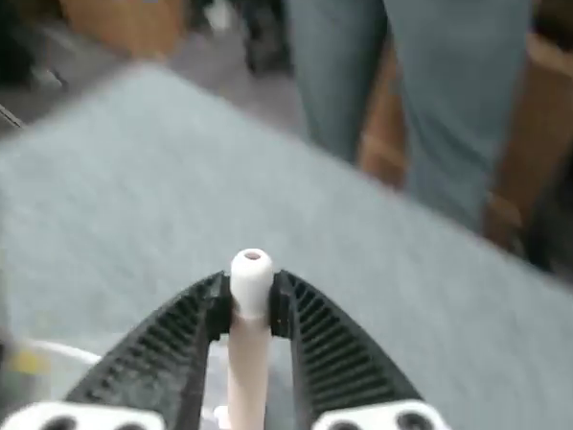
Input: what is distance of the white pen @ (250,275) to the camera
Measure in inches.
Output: Somewhere near 5 in.
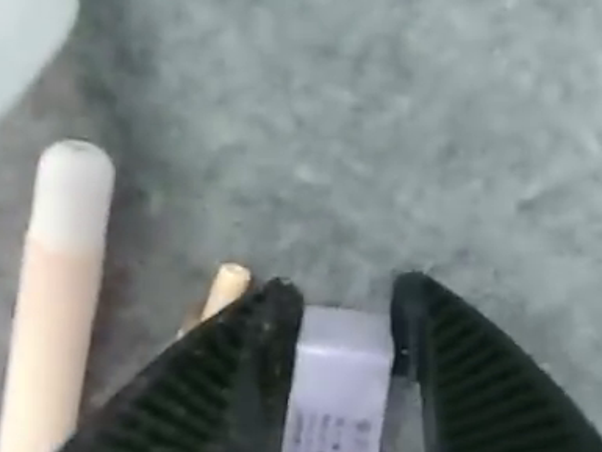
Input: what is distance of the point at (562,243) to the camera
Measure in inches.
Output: Somewhere near 5 in.
